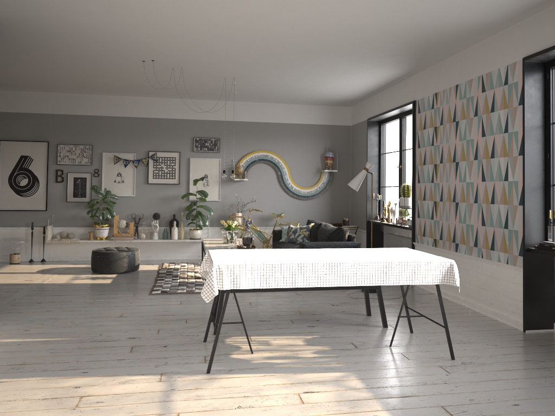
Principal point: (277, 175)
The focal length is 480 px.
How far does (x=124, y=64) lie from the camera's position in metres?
6.53

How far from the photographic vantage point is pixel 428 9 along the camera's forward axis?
443 cm

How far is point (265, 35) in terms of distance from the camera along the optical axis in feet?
17.2

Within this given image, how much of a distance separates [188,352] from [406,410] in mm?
1766

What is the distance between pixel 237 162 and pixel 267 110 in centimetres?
118

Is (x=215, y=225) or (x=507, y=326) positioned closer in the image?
(x=507, y=326)

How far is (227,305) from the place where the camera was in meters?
5.40

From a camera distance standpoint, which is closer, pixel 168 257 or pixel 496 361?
pixel 496 361

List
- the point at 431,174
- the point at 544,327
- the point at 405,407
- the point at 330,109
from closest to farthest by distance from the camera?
the point at 405,407
the point at 544,327
the point at 431,174
the point at 330,109

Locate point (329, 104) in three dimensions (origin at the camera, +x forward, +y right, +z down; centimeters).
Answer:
(940, 101, -138)

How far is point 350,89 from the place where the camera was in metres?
7.93

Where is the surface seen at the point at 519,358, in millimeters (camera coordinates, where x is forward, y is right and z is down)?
(3813, 1924, 1456)

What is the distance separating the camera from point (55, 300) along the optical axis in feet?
18.1

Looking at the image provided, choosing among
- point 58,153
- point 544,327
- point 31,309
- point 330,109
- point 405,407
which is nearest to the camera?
point 405,407

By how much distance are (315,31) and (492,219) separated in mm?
2740

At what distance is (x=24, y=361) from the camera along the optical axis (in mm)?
3602

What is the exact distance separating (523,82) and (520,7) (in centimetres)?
69

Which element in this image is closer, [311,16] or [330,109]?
[311,16]

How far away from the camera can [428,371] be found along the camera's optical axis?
3511mm

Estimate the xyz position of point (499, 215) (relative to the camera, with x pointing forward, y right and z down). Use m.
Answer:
(4.98, 2.31, 0.42)

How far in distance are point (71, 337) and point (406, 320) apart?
10.5 ft

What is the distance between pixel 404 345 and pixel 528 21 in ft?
10.7

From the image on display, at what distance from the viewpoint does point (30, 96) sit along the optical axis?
8.53 metres
